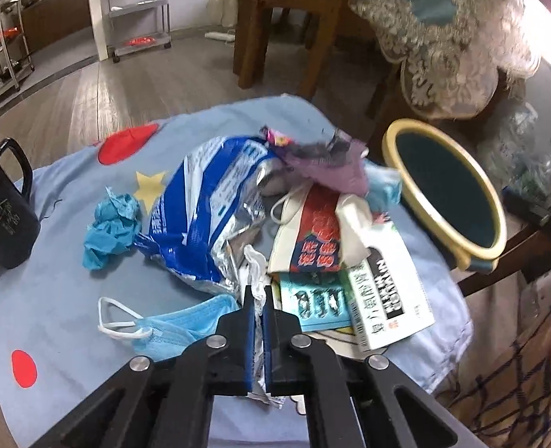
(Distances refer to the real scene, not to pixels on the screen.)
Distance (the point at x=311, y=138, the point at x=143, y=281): 25 cm.
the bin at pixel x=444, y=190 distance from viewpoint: 31 cm.
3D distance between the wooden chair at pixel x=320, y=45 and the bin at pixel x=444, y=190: 43 cm.
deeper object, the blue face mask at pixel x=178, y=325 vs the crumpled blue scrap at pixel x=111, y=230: The crumpled blue scrap.
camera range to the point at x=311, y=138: 30 cm.
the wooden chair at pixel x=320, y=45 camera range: 47 cm.
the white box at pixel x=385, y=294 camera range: 18 cm.
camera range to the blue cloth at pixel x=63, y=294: 15 cm.
